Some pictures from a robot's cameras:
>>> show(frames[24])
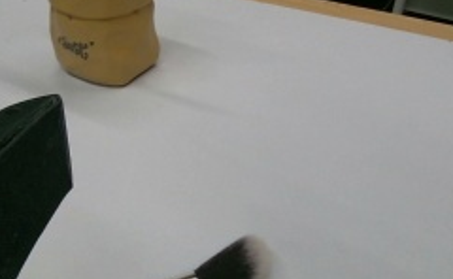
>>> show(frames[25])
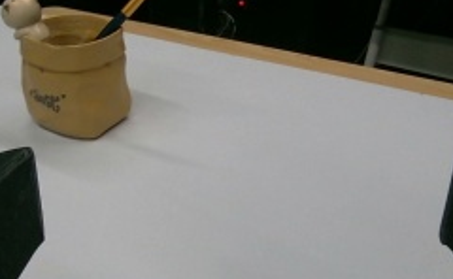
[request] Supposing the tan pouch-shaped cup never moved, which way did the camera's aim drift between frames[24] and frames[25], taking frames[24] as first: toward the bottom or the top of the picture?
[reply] The top
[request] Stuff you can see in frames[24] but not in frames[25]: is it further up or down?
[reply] Down
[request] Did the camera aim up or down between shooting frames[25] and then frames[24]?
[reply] Down
